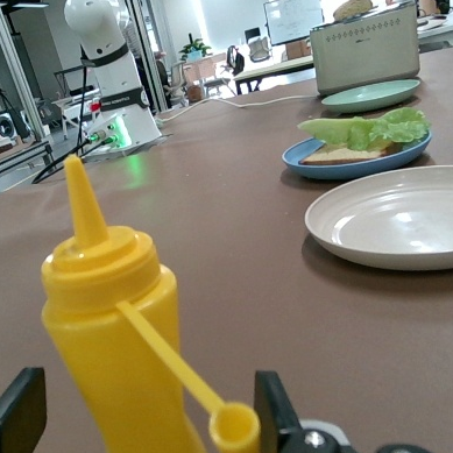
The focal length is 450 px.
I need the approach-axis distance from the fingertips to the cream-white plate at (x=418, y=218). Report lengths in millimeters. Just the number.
259
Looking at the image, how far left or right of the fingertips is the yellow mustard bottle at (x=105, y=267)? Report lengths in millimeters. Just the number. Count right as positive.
-13
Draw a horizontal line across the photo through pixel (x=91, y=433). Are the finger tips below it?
no
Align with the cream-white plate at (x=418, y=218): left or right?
right
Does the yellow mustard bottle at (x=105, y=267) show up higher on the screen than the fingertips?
yes
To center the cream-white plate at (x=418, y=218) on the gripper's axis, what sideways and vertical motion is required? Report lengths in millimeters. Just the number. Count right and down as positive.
(234, -35)
